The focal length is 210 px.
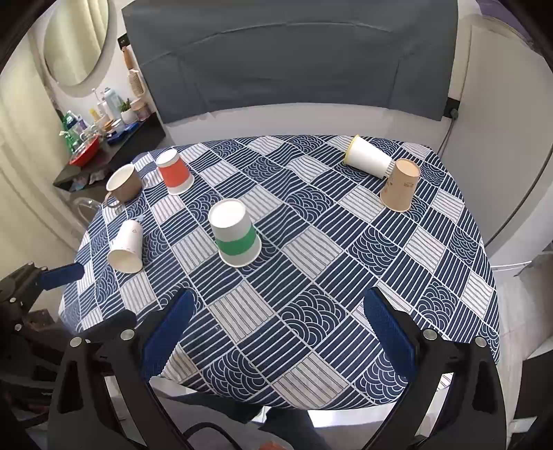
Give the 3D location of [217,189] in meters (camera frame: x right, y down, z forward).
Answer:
(-0.127, -0.090, 0.450)

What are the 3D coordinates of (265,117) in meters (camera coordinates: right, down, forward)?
(-0.039, -0.427, 0.725)

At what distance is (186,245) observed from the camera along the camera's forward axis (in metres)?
0.37

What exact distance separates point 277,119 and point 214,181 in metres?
0.43

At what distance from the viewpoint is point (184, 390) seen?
0.737ft

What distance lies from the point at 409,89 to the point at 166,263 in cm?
88.5

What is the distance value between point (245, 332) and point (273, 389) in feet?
0.30

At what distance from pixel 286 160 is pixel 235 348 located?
15.69 inches

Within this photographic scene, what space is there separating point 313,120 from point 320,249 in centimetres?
58.2

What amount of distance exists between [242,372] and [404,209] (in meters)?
0.40

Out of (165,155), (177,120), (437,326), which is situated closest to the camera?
(437,326)

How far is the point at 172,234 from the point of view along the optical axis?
0.39 metres

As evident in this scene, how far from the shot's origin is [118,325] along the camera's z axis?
0.10 meters

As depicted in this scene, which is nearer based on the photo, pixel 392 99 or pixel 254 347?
pixel 254 347

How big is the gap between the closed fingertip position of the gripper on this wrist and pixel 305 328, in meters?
0.18

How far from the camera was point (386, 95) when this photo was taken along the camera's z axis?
0.56m

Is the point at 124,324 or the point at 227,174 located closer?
the point at 124,324

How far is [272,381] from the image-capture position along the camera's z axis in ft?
0.76

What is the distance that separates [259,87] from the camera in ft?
2.04

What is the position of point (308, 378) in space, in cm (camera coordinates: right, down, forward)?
(4.3, 19.5, 22.9)

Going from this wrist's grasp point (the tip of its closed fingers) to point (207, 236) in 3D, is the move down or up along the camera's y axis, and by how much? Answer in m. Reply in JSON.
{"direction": "up", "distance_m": 0.025}

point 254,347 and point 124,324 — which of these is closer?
point 124,324

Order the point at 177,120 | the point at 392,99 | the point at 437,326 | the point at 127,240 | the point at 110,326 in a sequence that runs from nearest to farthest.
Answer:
1. the point at 110,326
2. the point at 437,326
3. the point at 127,240
4. the point at 392,99
5. the point at 177,120

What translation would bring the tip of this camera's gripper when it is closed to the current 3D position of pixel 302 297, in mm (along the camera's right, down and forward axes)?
(39, 61, 169)

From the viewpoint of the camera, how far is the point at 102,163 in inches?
21.51

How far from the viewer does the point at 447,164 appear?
2.134 ft

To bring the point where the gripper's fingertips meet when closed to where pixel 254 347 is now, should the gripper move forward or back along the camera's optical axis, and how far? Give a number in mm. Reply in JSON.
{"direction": "forward", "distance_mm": 132}
